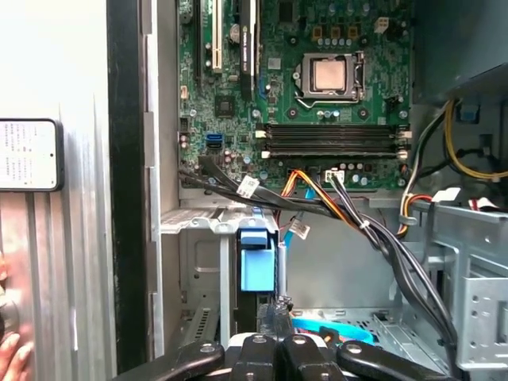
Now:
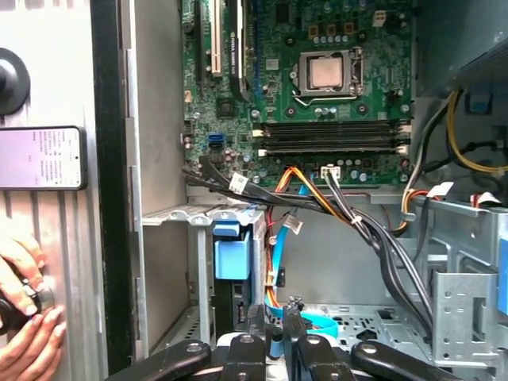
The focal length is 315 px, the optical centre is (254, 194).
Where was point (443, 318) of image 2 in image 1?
[470, 322]
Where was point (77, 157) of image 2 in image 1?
[52, 154]
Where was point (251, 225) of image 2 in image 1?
[277, 232]
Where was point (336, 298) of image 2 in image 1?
[332, 302]
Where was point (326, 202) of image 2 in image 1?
[335, 206]
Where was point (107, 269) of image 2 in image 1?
[119, 284]
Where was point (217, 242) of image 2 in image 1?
[243, 251]
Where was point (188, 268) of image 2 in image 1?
[180, 276]
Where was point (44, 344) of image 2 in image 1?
[5, 372]
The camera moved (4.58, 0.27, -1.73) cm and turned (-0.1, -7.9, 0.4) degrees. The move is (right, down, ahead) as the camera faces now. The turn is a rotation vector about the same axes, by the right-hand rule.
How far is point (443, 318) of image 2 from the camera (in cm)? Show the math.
Match in image 1: (470, 322)
Lens distortion: small
Without the rotation = (470, 322) rotated by (0.1, 7.9, -0.4) degrees = (542, 334)
Parallax in x = 542 - 443 = 99 px
Pixels from centre = 542 - 254 = 288 px
Depth = (focal length * move right - pixels from centre * move ahead) / parallax = (315 * 4.58 - 288 * (-1.73)) / 99 = (1442.7 - (-498.24)) / 99 = 1940.94 / 99 = 19.6 cm
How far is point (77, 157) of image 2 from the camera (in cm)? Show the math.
Match in image 1: (52, 154)
Lens distortion: small
Without the rotation = (52, 154) rotated by (0.1, 7.9, -0.4) degrees = (108, 158)
Parallax in x = 108 - 77 = 31 px
Pixels from centre = 108 - 254 = -146 px
Depth = (focal length * move right - pixels from centre * move ahead) / parallax = (315 * 4.58 - (-146) * (-1.73)) / 31 = (1442.7 - 252.58) / 31 = 1190.12 / 31 = 38.4 cm
